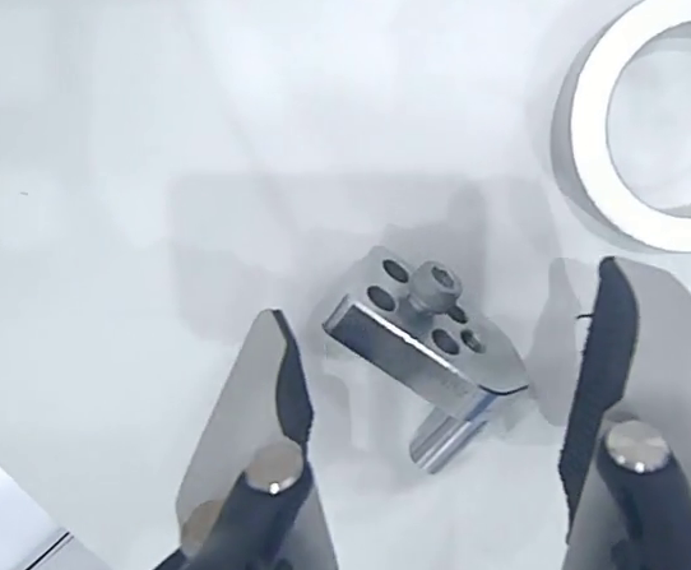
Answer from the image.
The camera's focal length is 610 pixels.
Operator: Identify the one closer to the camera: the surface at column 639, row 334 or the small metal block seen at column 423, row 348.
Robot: I'd say the surface at column 639, row 334.
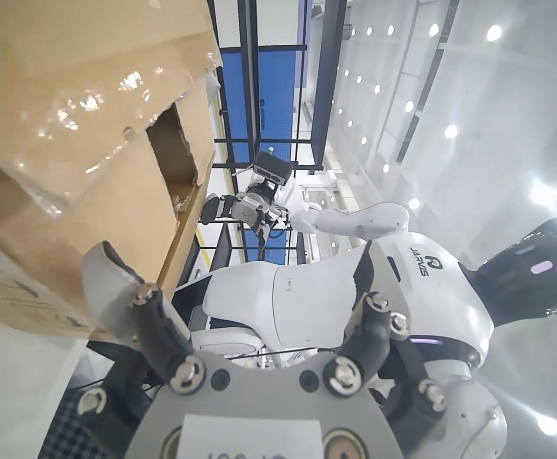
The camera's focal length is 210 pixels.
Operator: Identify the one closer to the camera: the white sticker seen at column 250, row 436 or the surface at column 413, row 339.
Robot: I'd say the white sticker seen at column 250, row 436.
